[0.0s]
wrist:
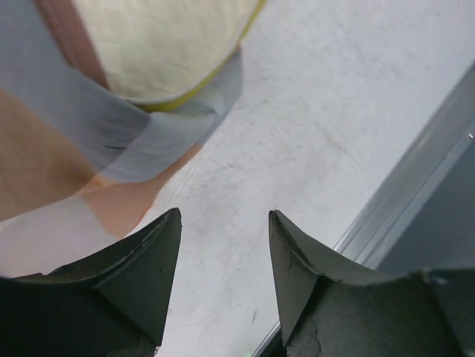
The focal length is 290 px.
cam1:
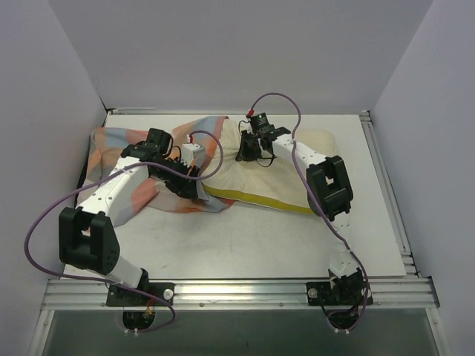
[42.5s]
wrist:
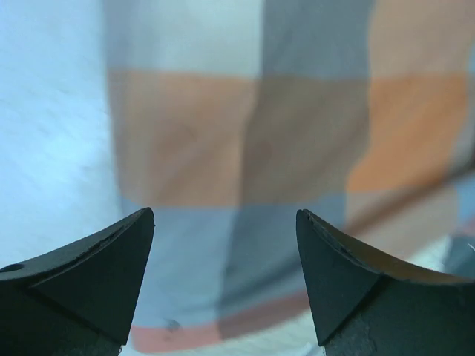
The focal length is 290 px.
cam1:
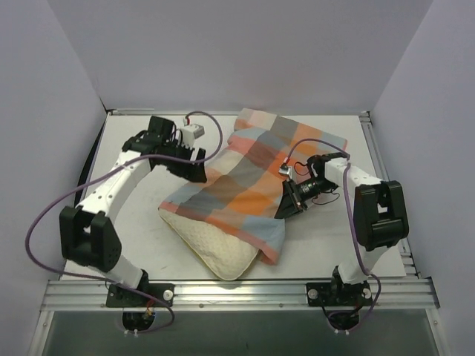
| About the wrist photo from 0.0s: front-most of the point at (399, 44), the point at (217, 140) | the point at (217, 140) |
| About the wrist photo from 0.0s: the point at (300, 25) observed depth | 270 mm |
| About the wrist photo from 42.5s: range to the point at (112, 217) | 224 mm |
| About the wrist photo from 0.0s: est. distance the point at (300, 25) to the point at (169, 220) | 235 mm |
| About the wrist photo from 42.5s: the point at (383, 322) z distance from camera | 63 mm |
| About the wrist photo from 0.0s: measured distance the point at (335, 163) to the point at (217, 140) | 145 mm |
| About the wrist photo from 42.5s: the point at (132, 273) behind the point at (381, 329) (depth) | 53 mm |
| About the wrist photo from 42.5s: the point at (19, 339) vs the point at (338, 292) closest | the point at (19, 339) |
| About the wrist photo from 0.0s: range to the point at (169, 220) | 124 mm |
